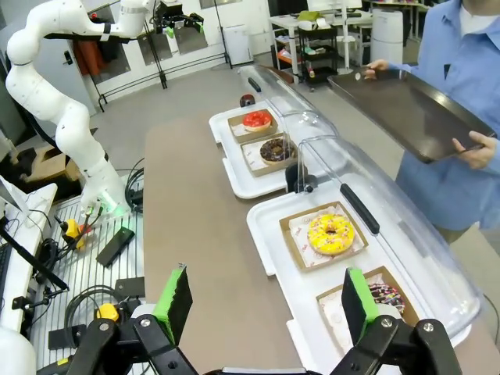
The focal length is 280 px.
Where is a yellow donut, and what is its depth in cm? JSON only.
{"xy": [330, 234], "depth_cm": 56.6}
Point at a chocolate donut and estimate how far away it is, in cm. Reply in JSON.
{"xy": [276, 150], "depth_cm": 76.7}
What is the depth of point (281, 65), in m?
3.40
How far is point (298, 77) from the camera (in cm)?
312.1
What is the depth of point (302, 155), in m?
0.56
